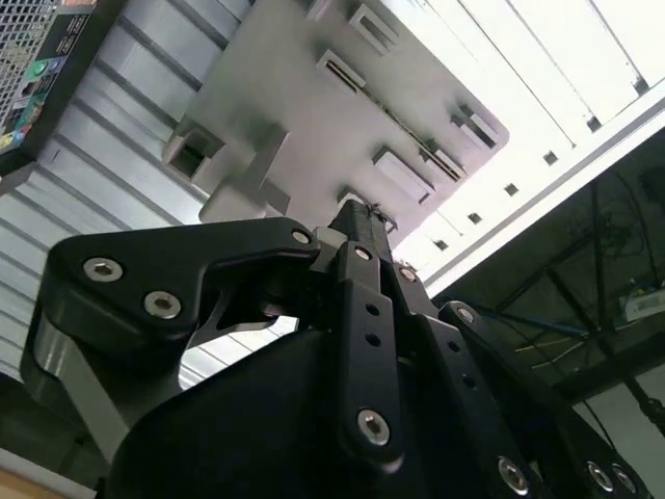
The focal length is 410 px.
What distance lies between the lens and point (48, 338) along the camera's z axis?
0.242ft

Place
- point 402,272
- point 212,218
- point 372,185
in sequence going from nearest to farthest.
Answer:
point 402,272, point 212,218, point 372,185

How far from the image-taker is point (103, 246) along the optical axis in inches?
3.02

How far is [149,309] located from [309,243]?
5.0cm

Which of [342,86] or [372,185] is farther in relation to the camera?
[372,185]

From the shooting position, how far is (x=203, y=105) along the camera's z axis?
32.9cm

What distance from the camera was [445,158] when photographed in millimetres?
329

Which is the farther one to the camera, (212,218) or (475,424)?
(212,218)

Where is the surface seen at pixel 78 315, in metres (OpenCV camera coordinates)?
(-0.042, 0.011, 0.068)

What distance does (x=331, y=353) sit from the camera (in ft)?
0.265

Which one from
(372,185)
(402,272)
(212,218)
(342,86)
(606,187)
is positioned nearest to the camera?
(402,272)

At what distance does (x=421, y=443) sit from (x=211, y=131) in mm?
317

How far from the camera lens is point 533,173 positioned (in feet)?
1.169

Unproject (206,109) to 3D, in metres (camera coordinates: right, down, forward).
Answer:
(-0.101, -0.111, 0.331)

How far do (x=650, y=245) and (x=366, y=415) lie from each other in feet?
5.182

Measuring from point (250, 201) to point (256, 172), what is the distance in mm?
35

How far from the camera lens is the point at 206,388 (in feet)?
0.216

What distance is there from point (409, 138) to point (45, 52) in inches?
10.51

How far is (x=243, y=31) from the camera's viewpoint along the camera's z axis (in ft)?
0.987

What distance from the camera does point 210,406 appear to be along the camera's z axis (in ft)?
0.206

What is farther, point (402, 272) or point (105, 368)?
point (402, 272)

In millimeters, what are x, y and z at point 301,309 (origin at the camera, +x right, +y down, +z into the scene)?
(-8, 17, 112)
